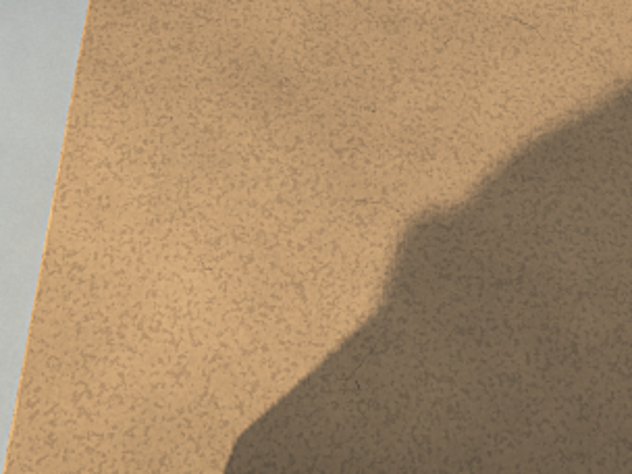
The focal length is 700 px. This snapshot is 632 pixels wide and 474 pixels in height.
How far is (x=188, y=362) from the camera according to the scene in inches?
4.83

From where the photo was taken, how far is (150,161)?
13.8 centimetres

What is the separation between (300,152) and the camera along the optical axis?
5.50 inches

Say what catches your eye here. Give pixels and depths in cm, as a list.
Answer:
- box (400, 198): 13.6 cm

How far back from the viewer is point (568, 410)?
0.12 meters

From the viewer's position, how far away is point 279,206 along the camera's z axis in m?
0.14

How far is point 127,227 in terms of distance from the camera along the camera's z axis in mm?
132

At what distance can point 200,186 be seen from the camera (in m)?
0.14

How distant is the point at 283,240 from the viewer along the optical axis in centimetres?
13.2
